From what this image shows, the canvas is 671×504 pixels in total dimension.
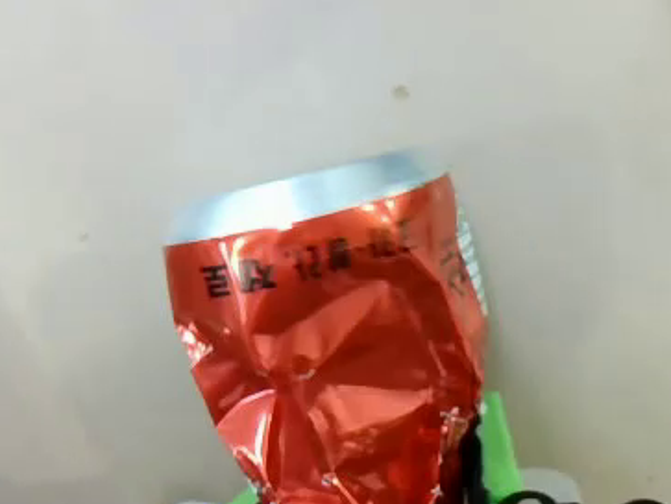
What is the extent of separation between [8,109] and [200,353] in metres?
0.100

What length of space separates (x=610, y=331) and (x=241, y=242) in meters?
0.096

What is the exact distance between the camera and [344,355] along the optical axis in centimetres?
10.4

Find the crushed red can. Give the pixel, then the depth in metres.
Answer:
(333, 351), 0.104 metres

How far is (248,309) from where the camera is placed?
10.3cm

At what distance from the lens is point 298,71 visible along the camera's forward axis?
157mm

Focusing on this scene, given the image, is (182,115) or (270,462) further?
(182,115)

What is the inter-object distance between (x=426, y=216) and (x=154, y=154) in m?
0.082

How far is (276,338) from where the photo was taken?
103 millimetres

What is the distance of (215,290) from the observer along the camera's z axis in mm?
105

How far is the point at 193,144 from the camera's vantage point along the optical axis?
0.158m

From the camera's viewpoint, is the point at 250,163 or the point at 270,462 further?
the point at 250,163

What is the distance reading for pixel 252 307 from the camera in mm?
103

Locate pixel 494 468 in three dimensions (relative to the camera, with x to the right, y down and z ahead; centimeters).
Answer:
(2.8, 3.8, 11.4)

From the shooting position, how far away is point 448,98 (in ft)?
0.506

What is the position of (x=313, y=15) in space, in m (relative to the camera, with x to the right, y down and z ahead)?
(-0.006, -0.057, 0.157)

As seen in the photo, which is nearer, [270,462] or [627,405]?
[270,462]

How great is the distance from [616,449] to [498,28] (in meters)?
0.107
